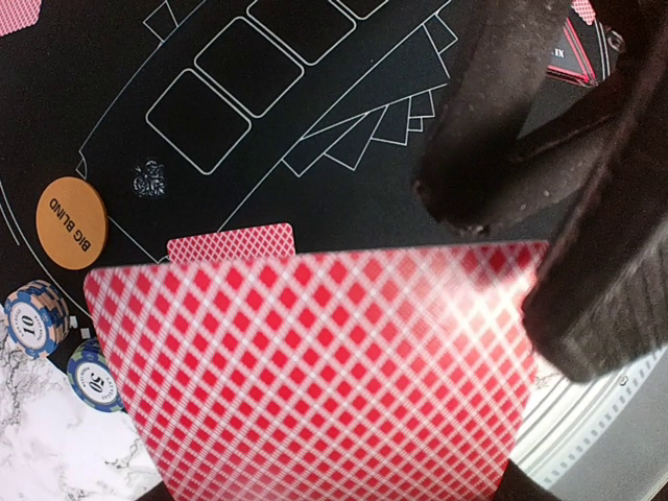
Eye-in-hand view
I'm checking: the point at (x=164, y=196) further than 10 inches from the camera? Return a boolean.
false
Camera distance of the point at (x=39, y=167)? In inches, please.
5.4
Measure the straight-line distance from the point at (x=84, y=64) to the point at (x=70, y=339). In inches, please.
6.1
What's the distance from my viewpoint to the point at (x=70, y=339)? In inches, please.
6.4
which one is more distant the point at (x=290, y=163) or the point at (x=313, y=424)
point at (x=290, y=163)
